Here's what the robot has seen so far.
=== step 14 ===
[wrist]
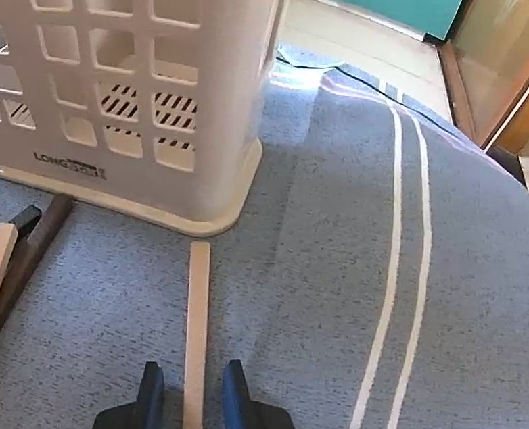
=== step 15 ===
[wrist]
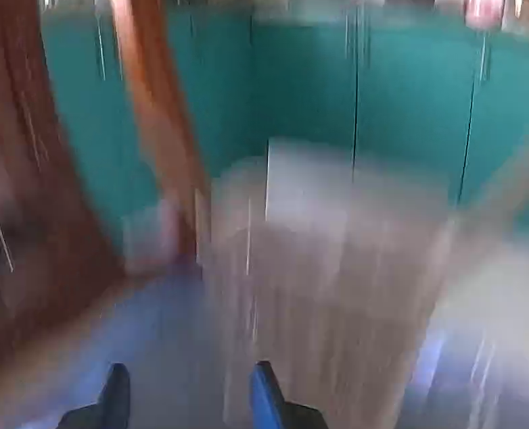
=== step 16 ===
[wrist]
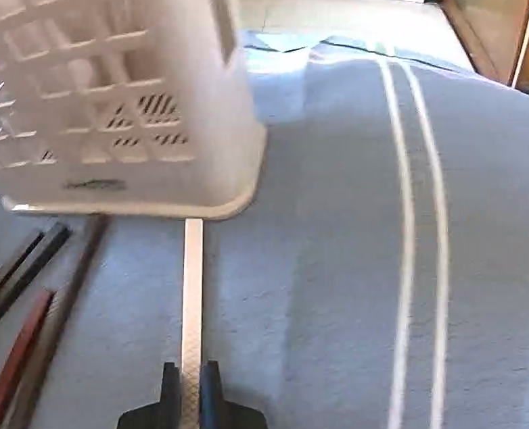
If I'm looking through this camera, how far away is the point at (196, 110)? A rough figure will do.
13 cm
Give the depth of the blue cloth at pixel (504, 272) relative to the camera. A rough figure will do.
13 cm
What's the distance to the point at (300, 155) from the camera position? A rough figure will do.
18 cm
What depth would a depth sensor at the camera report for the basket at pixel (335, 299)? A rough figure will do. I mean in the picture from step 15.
22 cm
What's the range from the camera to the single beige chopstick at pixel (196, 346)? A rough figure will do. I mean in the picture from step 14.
12 cm
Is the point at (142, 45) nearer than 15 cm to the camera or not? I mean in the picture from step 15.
No
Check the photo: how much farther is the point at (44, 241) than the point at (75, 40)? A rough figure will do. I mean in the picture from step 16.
6 cm
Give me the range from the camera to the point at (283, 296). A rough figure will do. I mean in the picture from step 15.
23 cm
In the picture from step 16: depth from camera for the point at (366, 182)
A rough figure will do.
16 cm
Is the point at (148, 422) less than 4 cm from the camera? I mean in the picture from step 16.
No
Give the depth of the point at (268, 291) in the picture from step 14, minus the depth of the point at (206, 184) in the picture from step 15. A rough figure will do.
-24 cm
